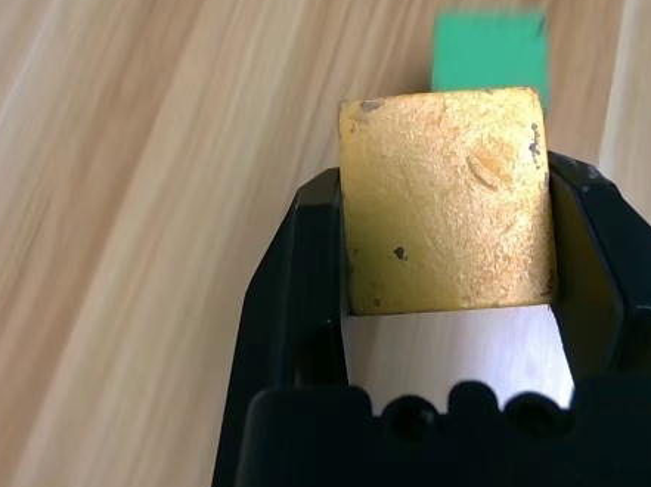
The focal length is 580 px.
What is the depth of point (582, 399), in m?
0.061
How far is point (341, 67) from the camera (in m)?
0.294
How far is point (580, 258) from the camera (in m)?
0.096
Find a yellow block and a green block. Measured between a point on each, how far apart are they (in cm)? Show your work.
Yellow block: pixel (443, 170), depth ~ 11.1 cm
Green block: pixel (486, 50), depth ~ 21.5 cm
Difference across the image ~ 5.2 cm
Depth difference = 21.5 - 11.1 = 10.4 cm
Total distance = sqrt(difference across the image**2 + depth difference**2) = sqrt(5.2**2 + 10.4**2) = 11.6 cm
